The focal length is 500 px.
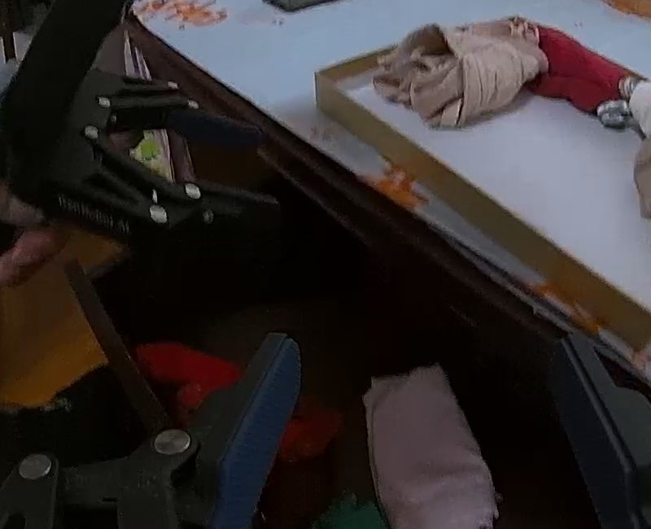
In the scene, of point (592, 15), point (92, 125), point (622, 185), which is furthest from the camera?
point (592, 15)

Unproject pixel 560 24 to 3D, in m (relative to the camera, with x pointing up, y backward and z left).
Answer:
(0.291, -0.501, -0.276)

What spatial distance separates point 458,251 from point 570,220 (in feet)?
0.262

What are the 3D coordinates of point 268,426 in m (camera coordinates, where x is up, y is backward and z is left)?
(-0.032, -0.095, 0.012)

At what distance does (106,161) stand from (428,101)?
9.05 inches

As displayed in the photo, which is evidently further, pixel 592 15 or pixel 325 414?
pixel 592 15

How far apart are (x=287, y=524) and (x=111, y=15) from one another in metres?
0.297

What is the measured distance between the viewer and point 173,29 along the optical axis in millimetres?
496

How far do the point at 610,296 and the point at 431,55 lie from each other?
0.705ft

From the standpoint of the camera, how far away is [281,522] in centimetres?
29.6

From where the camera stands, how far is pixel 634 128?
0.342 metres

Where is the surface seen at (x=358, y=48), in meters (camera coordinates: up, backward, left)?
(0.205, -0.443, -0.026)

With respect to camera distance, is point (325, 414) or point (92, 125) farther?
point (325, 414)

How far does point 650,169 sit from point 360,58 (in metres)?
0.240

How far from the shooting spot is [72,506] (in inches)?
2.74

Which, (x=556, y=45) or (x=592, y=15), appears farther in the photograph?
(x=592, y=15)

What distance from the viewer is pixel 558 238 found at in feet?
0.879

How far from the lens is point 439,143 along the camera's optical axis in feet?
1.098

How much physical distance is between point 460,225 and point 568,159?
116mm

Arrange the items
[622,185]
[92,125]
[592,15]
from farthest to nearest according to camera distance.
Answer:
[592,15] → [622,185] → [92,125]

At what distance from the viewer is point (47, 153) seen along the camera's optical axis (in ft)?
0.607

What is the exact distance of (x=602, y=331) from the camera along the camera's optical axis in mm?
219

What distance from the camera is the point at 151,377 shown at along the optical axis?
1.125 ft
